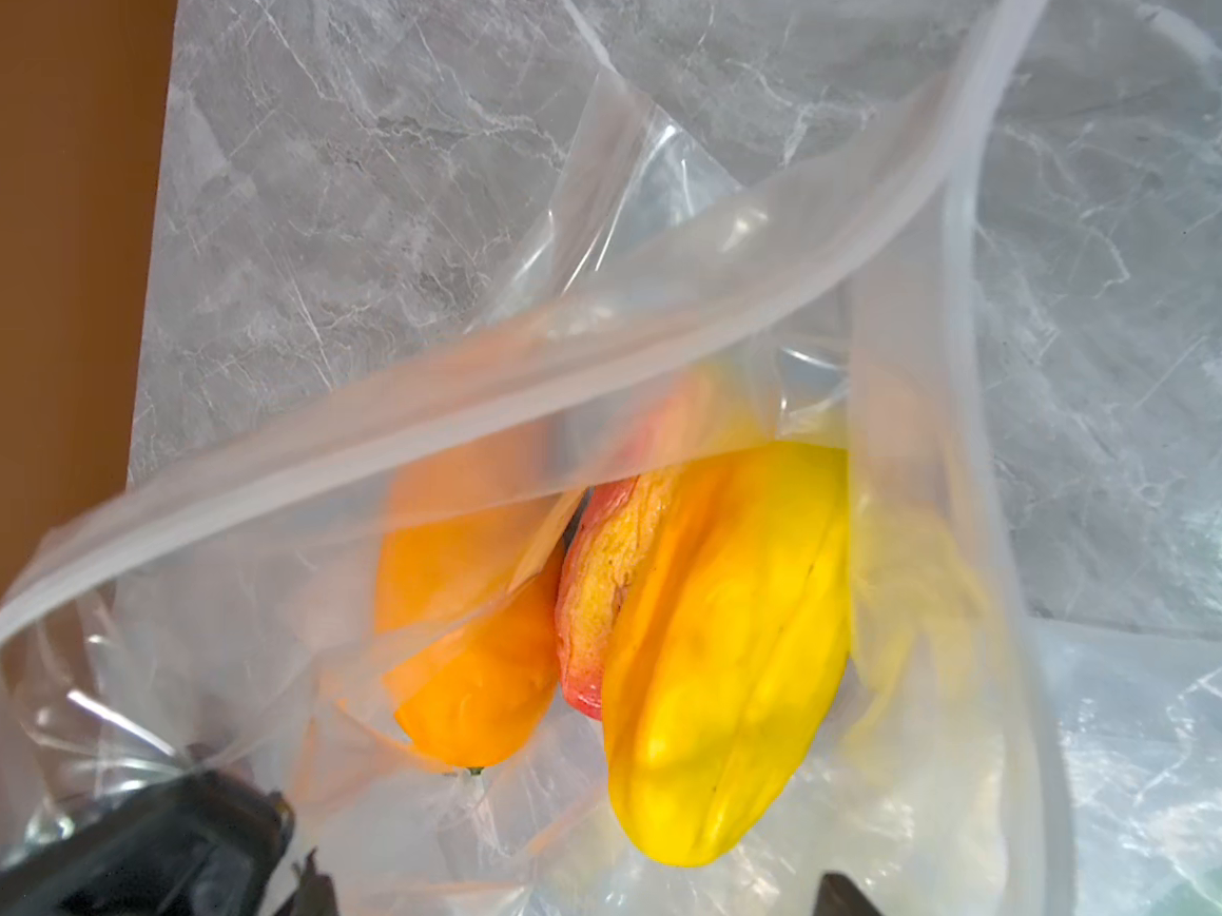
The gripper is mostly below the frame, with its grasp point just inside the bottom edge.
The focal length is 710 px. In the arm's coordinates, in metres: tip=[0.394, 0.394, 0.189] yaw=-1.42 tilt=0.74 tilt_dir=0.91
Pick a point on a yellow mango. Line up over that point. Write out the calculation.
Yellow mango: at (726, 647)
Spot straight below the gripper: (791, 745)
Error right in the image ≈ -0.013 m
Error up in the image ≈ 0.024 m
Image right, in the arm's axes = (cos(yaw), sin(yaw)) = (cos(-1.42), sin(-1.42)) = (0.150, -0.989)
Image up, in the arm's axes = (-sin(yaw), cos(yaw)) = (0.989, 0.150)
Move = error right · image right + error up · image up = -0.013 · (0.150, -0.989) + 0.024 · (0.989, 0.150) = (0.022, 0.016) m
Target = tip + move = (0.394, 0.394) + (0.022, 0.016) = (0.416, 0.410) m
Distance to move = √(0.022² + 0.016²) = 0.027 m
Already lined up (within 0.02 m)? 0.027 ≥ 0.02, so no
